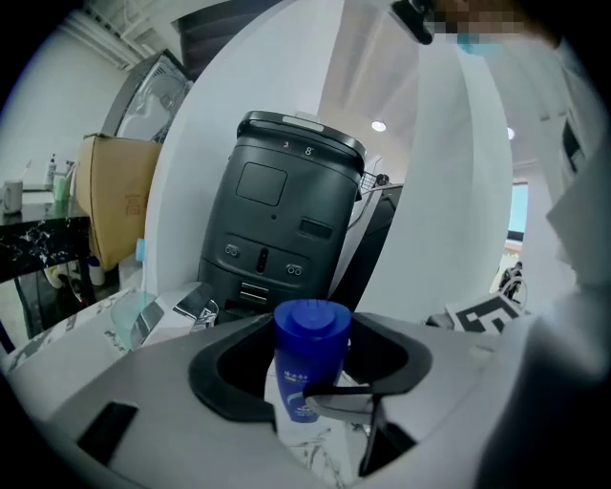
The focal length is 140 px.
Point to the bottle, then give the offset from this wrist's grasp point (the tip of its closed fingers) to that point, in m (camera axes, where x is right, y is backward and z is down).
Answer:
(309, 352), offset (-0.007, 0.041, 0.008)

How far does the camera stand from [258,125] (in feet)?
1.280

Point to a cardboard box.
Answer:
[115,191]

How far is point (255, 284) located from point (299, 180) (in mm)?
393

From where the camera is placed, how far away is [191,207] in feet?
1.676

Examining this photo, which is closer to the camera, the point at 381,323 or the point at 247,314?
the point at 381,323

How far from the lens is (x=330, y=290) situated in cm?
84.4

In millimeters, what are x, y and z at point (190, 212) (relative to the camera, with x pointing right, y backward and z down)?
(-510, -515, -134)

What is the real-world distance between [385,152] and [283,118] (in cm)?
550.2

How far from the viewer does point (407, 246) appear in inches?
12.11

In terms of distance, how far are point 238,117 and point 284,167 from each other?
0.477 meters

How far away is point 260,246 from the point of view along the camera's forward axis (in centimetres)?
47.4

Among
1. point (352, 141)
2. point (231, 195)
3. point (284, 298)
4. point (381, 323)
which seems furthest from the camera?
point (284, 298)

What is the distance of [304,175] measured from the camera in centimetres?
44.7

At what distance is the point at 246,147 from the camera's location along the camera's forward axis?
0.431 meters

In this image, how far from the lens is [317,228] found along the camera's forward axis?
0.483m

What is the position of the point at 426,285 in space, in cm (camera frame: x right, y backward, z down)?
(21.7, -21.6, 7.7)

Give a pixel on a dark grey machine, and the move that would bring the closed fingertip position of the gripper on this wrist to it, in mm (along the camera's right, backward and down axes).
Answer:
(286, 220), offset (-78, -355, -130)

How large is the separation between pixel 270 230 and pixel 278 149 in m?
0.277

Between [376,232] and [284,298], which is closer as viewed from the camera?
[284,298]
